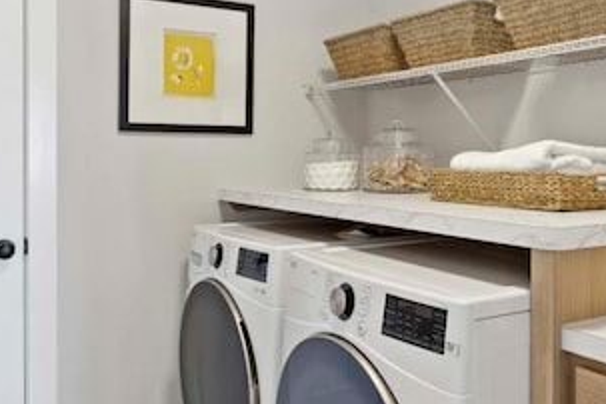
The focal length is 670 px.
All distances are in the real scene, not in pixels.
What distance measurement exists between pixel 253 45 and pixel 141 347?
121 centimetres

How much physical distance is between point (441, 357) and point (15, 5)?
1.82 metres

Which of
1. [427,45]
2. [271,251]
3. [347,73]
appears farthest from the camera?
[347,73]

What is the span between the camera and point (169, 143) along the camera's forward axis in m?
2.49

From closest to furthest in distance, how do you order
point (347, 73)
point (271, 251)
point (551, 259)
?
point (551, 259)
point (271, 251)
point (347, 73)

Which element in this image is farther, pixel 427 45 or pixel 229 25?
pixel 229 25

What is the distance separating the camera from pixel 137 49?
2402 mm

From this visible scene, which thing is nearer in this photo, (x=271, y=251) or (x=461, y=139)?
(x=271, y=251)

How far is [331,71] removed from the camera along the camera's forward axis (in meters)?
2.80

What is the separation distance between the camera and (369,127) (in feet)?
9.45

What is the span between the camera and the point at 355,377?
56.6 inches

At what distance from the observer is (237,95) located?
2.59m

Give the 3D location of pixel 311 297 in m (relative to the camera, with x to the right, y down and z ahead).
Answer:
(0.02, 0.22, 1.61)

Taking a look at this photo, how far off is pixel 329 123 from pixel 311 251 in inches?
44.8

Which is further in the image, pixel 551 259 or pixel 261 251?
pixel 261 251

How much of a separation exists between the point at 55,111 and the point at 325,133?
106 cm

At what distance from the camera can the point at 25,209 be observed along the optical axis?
2274 mm

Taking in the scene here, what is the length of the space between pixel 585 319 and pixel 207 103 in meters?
1.66

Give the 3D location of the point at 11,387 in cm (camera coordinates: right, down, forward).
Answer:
(-96, 60, 230)

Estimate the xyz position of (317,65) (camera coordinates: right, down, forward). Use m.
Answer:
(0.06, -0.58, 2.77)

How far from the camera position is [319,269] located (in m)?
1.59

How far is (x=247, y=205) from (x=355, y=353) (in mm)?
1122

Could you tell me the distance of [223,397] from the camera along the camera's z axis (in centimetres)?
202
